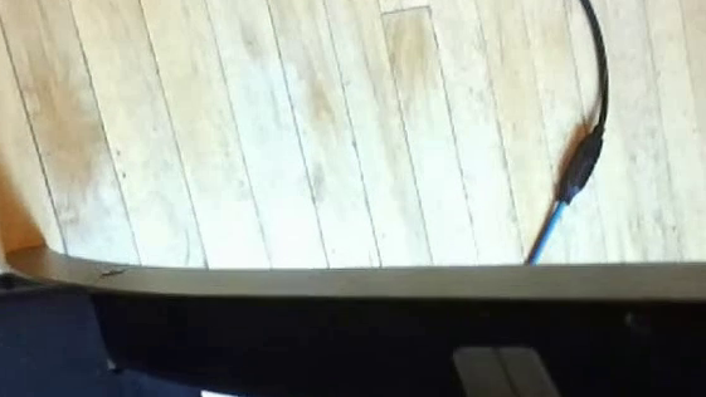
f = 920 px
**From the camera, how far is the spot at (x=602, y=165), in centimeters? Answer in a sentence.**
From where the picture was taken, the spot at (x=602, y=165) is about 114.6 cm away.

**Work out which of the spot at (x=232, y=77) and the spot at (x=617, y=258) is closer to the camera. Answer in a sentence.**
Between the spot at (x=232, y=77) and the spot at (x=617, y=258), the one more in the foreground is the spot at (x=232, y=77).

**Quick check: how far is the spot at (x=657, y=186) from the spot at (x=120, y=19), in centimeters? Answer in a sentence.**
As the crow flies, the spot at (x=657, y=186) to the spot at (x=120, y=19) is 70.2 cm.

**How much distance separates the camera from the spot at (x=120, y=19), in centimeters? Answer in a sentence.**
The distance between the lens and the spot at (x=120, y=19) is 85.6 cm.

**Please report the distance between the lens and the spot at (x=6, y=133). In centimeters, please. Answer in a sentence.**
Measured from the camera, the spot at (x=6, y=133) is 81.0 cm away.

**If I'm looking through this camera, how far away is the spot at (x=657, y=186), in centimeters? Answer in a sentence.**
The camera sees the spot at (x=657, y=186) at a depth of 119.2 cm.

**Depth of the spot at (x=626, y=102) from the viewer, in centimeters? Answer in a sentence.**
Looking through the camera, the spot at (x=626, y=102) is about 116.3 cm away.

**How far is the spot at (x=617, y=258) away from the spot at (x=602, y=165), in centimeters? Answer in a sentence.**
Taking depth into account, the spot at (x=617, y=258) and the spot at (x=602, y=165) are 11.9 cm apart.

